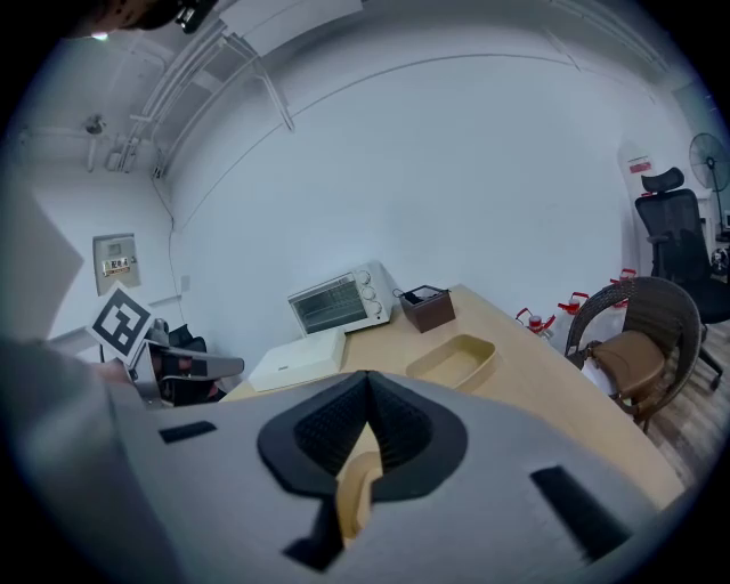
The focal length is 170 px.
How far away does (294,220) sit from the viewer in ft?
3.092

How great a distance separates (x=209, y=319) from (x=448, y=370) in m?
1.942

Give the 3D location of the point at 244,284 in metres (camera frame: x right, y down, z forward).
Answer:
(-0.897, -0.016, 1.107)

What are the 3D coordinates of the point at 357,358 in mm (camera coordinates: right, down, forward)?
(-31, 227, 518)

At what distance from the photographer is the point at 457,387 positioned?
8.91 inches

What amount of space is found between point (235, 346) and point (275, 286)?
2.624ft

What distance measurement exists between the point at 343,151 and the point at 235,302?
4.307 feet

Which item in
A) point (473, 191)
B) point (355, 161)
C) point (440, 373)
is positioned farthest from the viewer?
point (355, 161)

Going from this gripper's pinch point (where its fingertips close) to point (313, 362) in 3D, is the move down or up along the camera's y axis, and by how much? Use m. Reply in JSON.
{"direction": "down", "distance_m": 0.169}

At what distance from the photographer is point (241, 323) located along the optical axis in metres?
1.187

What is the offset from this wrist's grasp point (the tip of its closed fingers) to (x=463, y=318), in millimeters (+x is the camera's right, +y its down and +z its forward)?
(309, 48, 390)

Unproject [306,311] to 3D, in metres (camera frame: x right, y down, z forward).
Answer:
(-0.280, 0.116, 0.761)

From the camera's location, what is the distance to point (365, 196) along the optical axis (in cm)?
83.8

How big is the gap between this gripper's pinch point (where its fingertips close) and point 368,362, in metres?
0.403

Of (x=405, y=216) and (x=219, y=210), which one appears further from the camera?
(x=219, y=210)

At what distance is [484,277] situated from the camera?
77.4 cm

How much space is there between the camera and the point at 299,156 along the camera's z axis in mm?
871

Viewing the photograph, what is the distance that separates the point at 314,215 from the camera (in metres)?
0.912

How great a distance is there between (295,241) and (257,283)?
0.436m

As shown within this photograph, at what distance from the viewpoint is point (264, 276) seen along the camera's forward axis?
3.458 ft

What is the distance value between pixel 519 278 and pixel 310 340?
1045 millimetres

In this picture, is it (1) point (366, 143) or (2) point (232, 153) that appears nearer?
(1) point (366, 143)

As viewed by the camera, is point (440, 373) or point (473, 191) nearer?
point (440, 373)

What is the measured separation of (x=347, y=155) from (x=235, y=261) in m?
1.061

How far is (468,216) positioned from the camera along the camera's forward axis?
2.441 feet

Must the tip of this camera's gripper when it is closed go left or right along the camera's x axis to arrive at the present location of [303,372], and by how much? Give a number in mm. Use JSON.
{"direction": "left", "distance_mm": 183}

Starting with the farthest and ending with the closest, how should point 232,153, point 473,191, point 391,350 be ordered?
point 232,153 > point 473,191 > point 391,350
